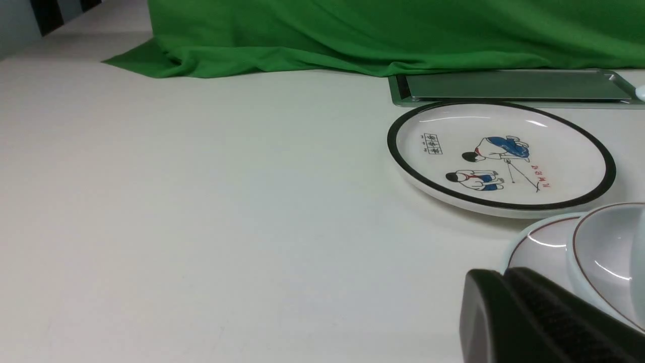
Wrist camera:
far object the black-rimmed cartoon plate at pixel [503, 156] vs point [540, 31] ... point [540, 31]
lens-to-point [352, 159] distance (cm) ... 43.5
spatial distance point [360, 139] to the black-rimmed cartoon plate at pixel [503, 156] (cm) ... 13.7
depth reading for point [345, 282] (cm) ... 30.5
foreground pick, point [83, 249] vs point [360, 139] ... point [83, 249]
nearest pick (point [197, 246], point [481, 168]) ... point [197, 246]
